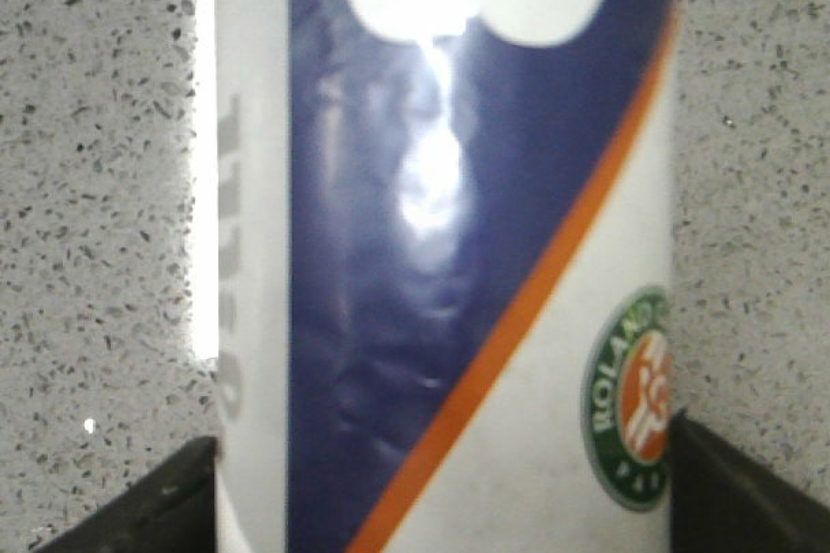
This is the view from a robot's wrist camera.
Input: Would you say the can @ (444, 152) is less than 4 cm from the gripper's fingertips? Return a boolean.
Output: False
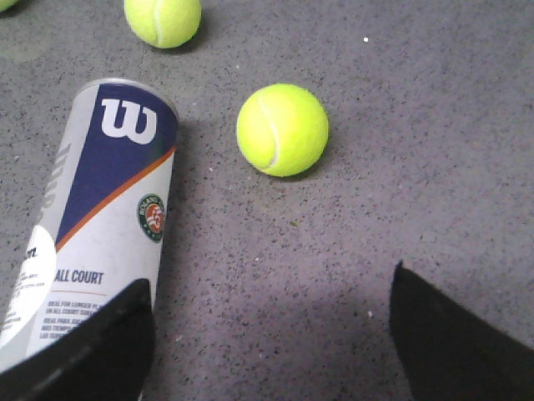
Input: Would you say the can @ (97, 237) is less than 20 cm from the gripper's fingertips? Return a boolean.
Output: True
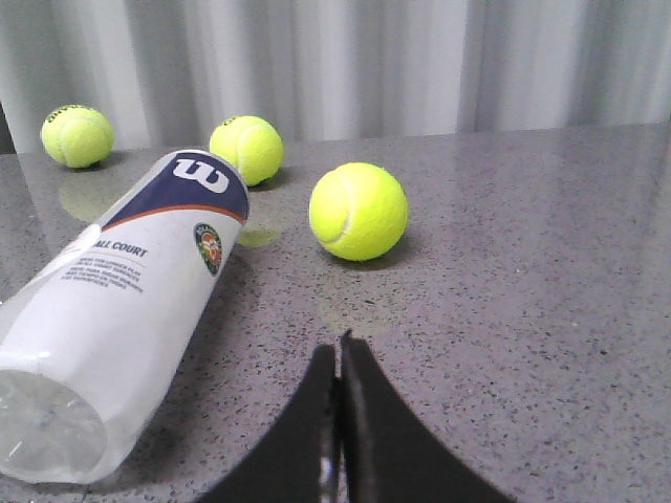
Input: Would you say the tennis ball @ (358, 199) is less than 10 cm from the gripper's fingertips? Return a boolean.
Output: False
